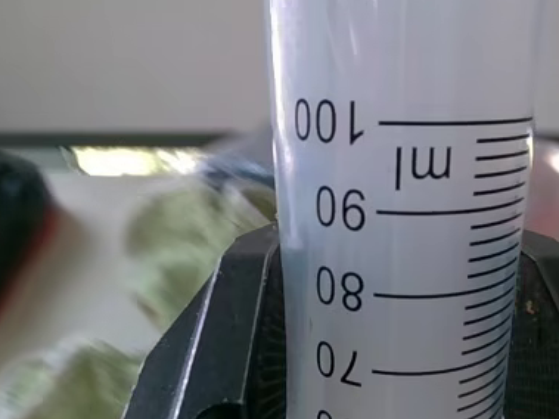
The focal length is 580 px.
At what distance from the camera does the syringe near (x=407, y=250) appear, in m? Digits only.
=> 0.067
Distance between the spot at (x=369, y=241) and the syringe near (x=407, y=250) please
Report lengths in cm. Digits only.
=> 0.5
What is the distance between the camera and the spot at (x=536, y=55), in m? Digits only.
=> 0.066
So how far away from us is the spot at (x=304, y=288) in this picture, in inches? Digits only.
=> 2.9
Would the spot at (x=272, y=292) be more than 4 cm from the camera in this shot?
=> yes
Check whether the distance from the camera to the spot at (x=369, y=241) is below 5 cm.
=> no
